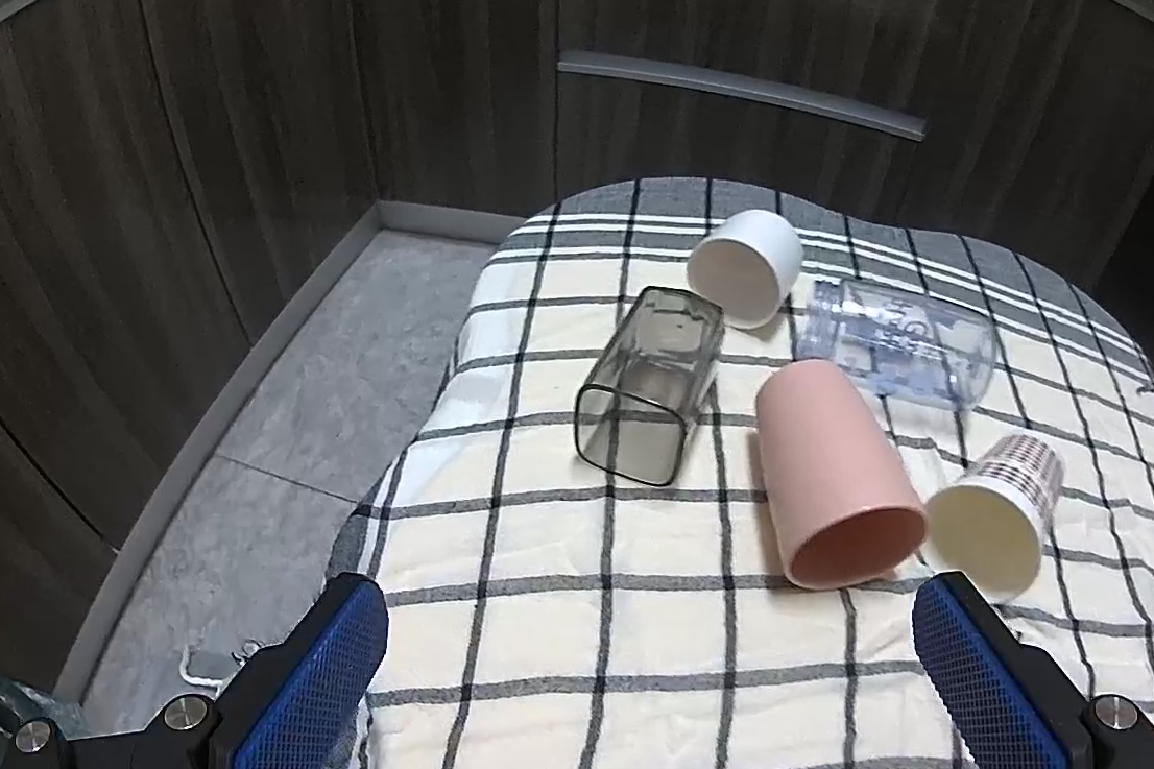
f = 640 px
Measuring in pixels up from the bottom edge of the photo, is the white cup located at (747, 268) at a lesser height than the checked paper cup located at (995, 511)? no
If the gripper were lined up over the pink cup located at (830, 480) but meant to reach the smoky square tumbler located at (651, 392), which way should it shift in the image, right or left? left
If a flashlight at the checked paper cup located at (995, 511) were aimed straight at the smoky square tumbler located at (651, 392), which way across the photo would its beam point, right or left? left
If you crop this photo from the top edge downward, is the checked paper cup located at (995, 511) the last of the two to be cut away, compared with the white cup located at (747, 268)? yes
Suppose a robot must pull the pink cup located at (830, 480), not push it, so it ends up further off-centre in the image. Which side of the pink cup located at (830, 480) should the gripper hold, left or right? right
